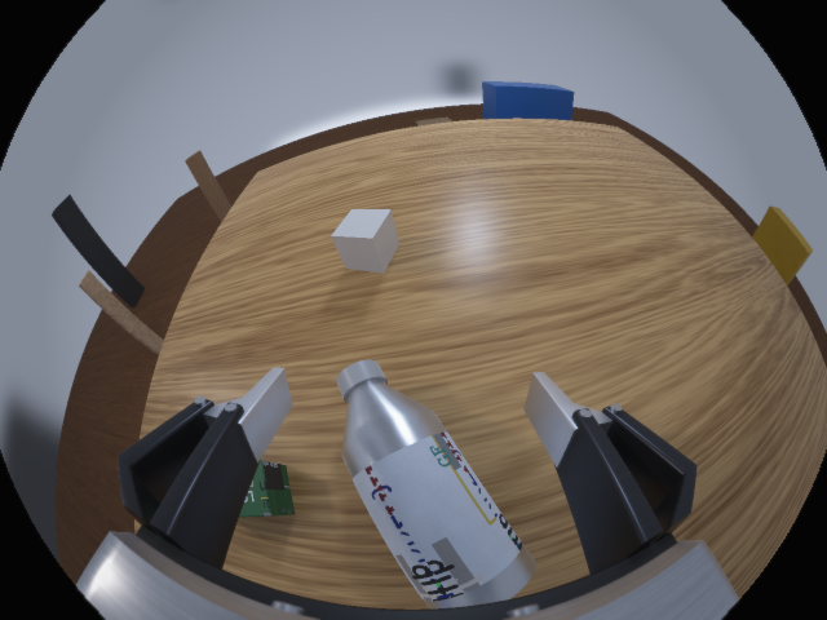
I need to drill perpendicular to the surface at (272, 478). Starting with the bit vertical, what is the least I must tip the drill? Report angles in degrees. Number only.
89
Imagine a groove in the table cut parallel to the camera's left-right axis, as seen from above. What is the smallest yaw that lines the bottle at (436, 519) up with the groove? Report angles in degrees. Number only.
61
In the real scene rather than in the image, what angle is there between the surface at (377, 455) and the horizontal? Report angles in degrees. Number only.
11
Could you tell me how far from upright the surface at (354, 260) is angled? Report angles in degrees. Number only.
0
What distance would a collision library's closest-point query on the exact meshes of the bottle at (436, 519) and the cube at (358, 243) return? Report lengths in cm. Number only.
11
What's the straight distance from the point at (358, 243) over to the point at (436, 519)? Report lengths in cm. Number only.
22
